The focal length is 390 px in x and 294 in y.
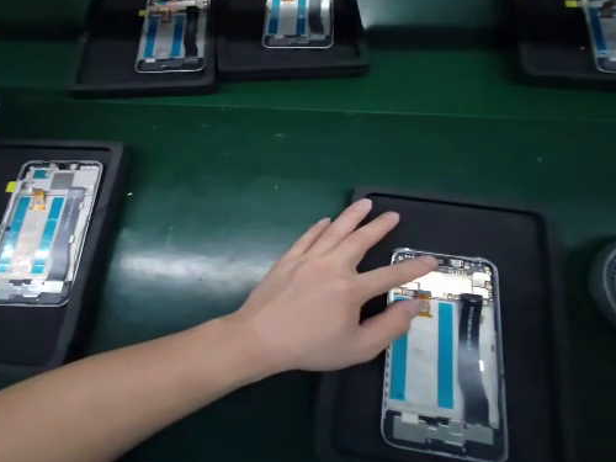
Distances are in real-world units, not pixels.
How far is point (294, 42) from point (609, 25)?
32.9 centimetres

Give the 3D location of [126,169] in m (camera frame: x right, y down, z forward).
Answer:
(-0.169, -0.075, 0.340)

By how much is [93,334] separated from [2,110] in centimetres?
30.6

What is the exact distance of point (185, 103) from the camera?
14.24 inches

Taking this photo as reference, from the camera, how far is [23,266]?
0.995ft

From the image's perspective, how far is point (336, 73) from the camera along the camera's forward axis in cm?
38.2

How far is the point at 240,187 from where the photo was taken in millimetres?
348

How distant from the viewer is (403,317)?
30.1 centimetres

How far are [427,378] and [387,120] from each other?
27.6cm

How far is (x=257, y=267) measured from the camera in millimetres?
333

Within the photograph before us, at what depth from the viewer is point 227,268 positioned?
1.081ft

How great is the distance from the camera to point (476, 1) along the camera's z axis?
44.7 cm

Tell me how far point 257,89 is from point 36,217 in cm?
26.1

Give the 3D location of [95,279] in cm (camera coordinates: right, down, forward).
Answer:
(-17.1, 5.2, 30.8)

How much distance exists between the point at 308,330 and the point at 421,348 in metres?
0.096

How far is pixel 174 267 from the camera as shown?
1.069 feet

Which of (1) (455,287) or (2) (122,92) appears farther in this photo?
(2) (122,92)

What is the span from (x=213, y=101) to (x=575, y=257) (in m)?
0.364

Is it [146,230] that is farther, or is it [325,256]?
[146,230]

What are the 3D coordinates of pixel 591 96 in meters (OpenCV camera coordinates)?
(0.271, -0.173, 0.396)
